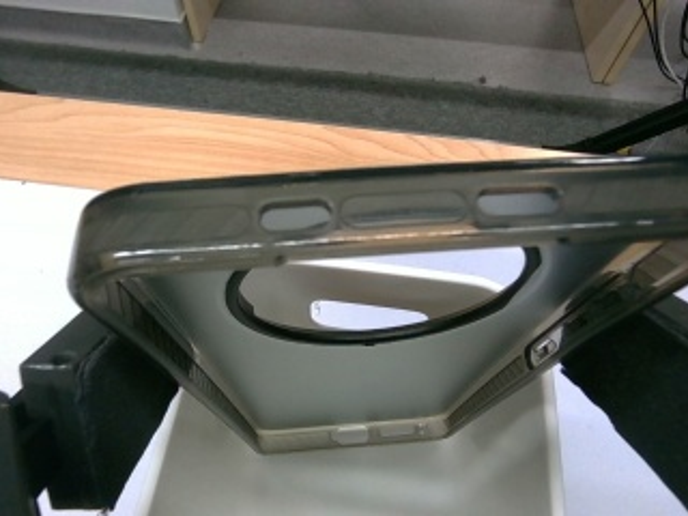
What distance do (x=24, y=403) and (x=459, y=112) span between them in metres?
1.325

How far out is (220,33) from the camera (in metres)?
1.409

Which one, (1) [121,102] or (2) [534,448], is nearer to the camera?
(2) [534,448]

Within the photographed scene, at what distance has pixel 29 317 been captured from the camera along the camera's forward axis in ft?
0.755

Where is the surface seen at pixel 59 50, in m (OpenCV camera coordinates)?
(-0.839, -0.611, 1.345)

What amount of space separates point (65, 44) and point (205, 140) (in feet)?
4.522

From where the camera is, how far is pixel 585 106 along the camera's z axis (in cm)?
129.9

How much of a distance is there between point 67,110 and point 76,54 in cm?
125.2

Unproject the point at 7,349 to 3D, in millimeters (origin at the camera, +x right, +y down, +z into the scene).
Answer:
(-163, 44, 221)

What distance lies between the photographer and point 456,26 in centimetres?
146.8

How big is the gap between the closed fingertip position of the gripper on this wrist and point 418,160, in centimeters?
22.8

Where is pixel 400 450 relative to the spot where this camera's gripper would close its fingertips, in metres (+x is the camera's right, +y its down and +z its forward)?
(0.017, 0.073, 0.080)

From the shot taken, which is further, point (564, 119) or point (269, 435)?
point (564, 119)

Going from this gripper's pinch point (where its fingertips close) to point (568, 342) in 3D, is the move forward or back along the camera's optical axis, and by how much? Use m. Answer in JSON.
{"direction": "back", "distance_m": 0.034}

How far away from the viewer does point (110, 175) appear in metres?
0.308

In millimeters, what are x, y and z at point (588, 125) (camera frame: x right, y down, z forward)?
(654, -356, 1262)

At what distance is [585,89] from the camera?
52.54 inches

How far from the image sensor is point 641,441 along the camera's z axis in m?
0.080

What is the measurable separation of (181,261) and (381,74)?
1.402 m

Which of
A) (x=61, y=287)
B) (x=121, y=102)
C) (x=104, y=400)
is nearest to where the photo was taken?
(x=104, y=400)

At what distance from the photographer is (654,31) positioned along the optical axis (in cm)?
115.1

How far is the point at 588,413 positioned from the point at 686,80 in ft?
4.738

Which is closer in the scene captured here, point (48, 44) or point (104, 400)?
point (104, 400)

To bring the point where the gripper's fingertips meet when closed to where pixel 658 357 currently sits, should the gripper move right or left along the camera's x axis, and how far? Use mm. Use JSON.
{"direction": "right", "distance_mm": 43}

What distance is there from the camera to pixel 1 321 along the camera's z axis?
0.749 feet

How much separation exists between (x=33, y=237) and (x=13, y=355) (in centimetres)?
7.0

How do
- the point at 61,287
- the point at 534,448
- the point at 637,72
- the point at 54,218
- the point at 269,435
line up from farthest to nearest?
the point at 637,72 → the point at 54,218 → the point at 61,287 → the point at 269,435 → the point at 534,448
